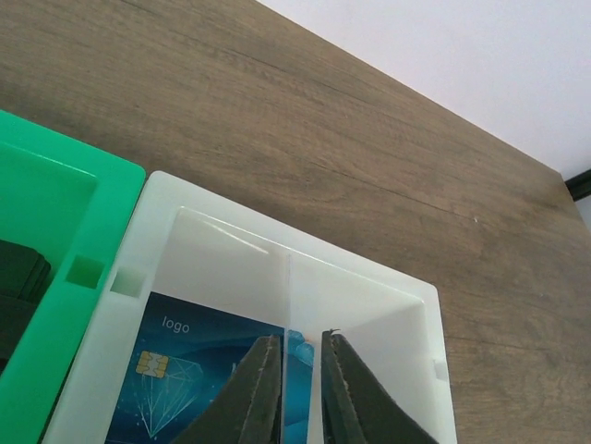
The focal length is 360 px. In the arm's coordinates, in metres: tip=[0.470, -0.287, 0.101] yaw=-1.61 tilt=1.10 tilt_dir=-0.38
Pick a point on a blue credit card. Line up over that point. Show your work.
Blue credit card: pixel (189, 347)
Spot straight below the gripper: (203, 390)
Error right in the image ≈ -0.009 m
Error up in the image ≈ 0.017 m
Image right, in the arm's axes = (cos(yaw), sin(yaw)) = (cos(-1.61), sin(-1.61)) = (-0.039, -0.999)
Image up, in the arm's axes = (-sin(yaw), cos(yaw)) = (0.999, -0.039)
Move = error right × image right + error up × image up = -0.009 × (-0.039, -0.999) + 0.017 × (0.999, -0.039) = (0.017, 0.008) m
Goal = tip + move = (0.470, -0.287) + (0.017, 0.008) = (0.487, -0.279) m
Length of the move = √(0.017² + 0.008²) = 0.019 m
Lined up before moving (within 0.02 m)? 0.019 < 0.02, so yes
